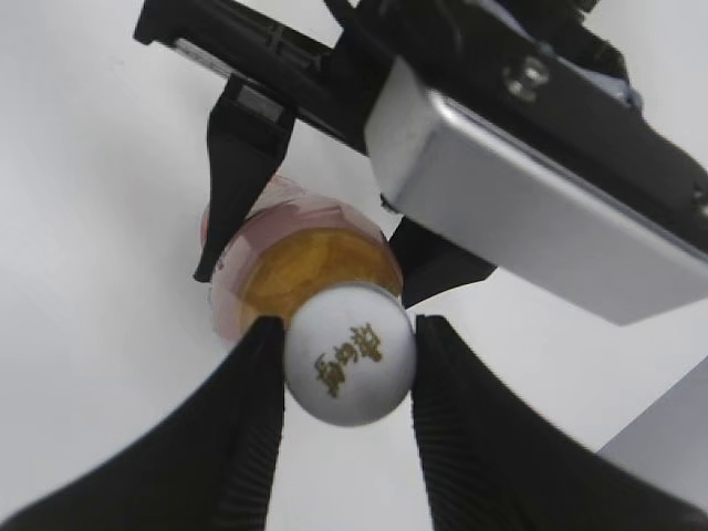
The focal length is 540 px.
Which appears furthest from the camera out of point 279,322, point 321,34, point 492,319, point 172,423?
point 492,319

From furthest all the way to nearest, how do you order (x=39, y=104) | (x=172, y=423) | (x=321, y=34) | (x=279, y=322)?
(x=321, y=34) → (x=39, y=104) → (x=279, y=322) → (x=172, y=423)

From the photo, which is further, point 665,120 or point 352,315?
point 665,120

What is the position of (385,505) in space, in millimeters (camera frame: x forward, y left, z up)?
(377, -20, -179)

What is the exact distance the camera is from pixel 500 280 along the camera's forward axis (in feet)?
1.293

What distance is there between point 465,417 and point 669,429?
19.46 inches

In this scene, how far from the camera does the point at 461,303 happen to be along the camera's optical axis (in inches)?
15.08

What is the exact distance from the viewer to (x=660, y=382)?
46.7cm

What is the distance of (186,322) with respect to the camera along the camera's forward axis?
1.030ft

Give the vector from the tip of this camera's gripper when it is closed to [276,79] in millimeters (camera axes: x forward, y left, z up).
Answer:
(29, 21, 71)

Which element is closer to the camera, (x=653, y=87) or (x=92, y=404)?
(x=92, y=404)

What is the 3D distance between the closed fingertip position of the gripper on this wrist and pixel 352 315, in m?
0.010

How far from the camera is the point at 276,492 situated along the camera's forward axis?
0.346 meters

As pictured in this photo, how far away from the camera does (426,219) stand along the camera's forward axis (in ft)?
0.365

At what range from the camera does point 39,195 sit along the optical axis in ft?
0.919

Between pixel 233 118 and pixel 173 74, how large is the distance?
16.1 cm

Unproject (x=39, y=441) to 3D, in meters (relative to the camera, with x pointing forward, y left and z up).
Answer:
(0.292, 0.169, -0.105)

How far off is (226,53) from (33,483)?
0.270 metres

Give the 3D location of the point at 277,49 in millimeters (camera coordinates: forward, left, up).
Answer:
(146, 21, 53)

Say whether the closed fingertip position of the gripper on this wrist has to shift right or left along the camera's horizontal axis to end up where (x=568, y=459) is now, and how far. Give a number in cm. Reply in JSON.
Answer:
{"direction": "right", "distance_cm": 2.8}

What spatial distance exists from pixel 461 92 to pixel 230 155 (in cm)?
9.1

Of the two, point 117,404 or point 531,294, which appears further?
point 531,294

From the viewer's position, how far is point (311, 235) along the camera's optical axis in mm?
171

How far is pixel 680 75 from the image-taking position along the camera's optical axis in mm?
440

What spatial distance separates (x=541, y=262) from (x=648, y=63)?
0.390 m

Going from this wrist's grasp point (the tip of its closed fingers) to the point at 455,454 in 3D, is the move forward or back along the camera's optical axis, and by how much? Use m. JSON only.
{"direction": "back", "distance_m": 0.037}

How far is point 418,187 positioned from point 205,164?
23.0cm
